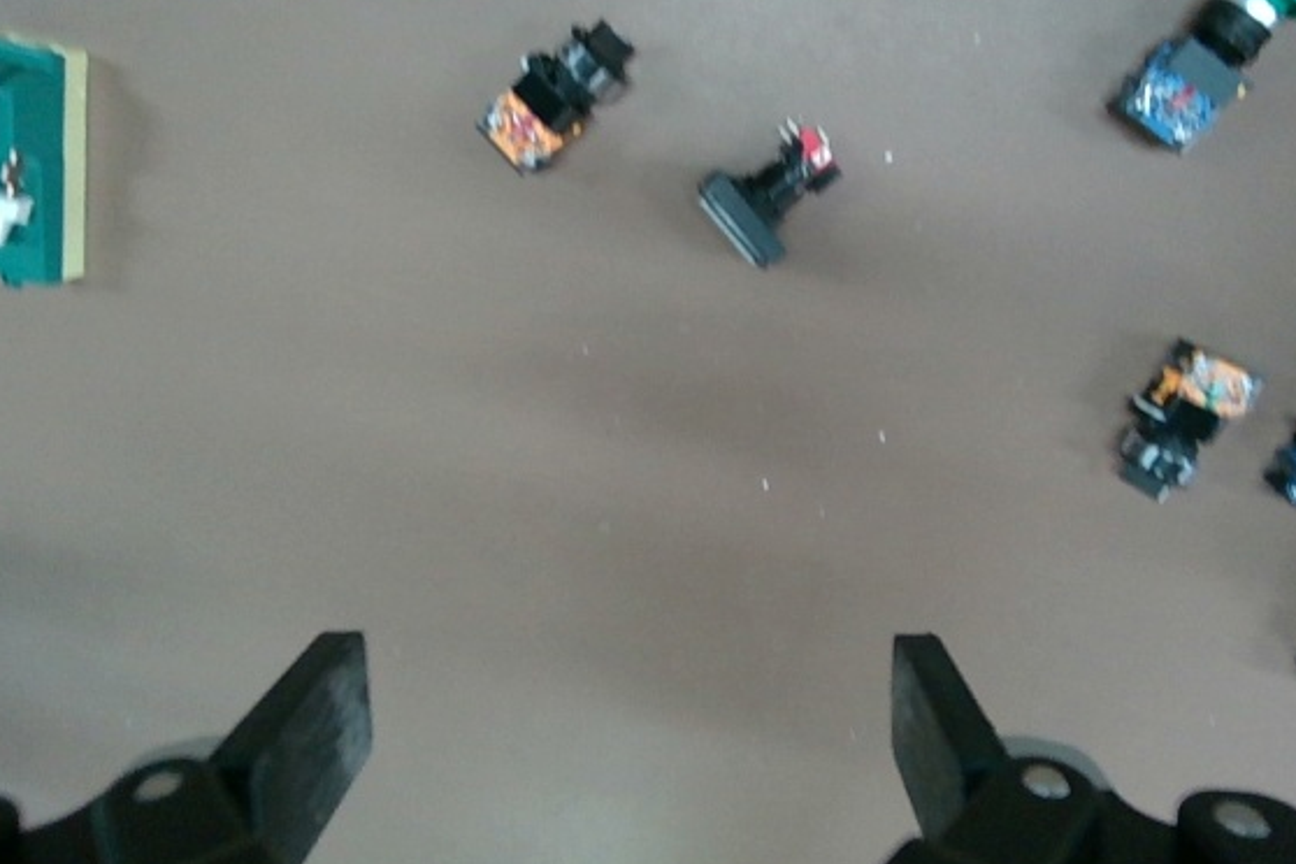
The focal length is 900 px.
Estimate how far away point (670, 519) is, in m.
0.50
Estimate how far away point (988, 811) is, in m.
0.10
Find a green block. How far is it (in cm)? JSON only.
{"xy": [12, 103], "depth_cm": 41.7}
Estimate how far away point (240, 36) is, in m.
0.44
